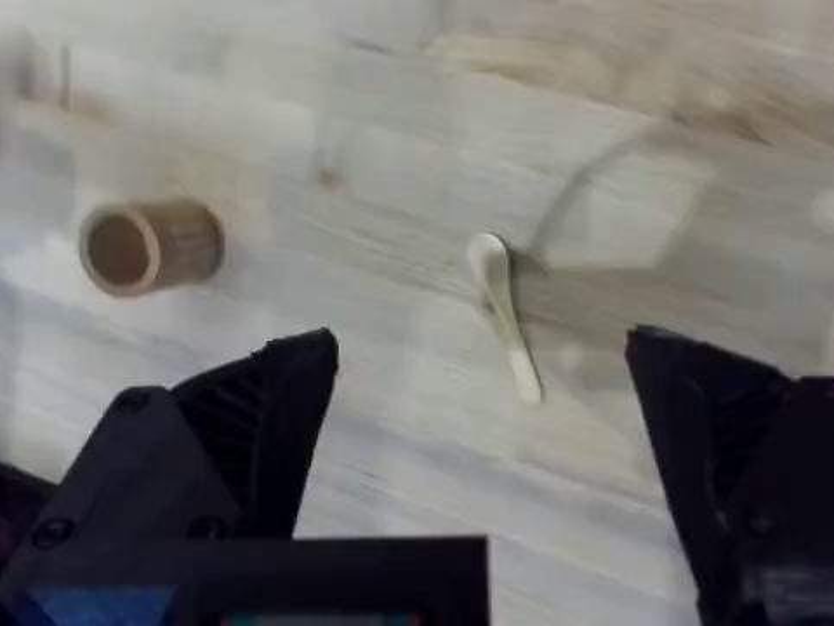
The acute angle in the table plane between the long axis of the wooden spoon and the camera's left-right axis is 73°.
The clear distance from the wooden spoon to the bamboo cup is 17cm.
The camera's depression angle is 69°.
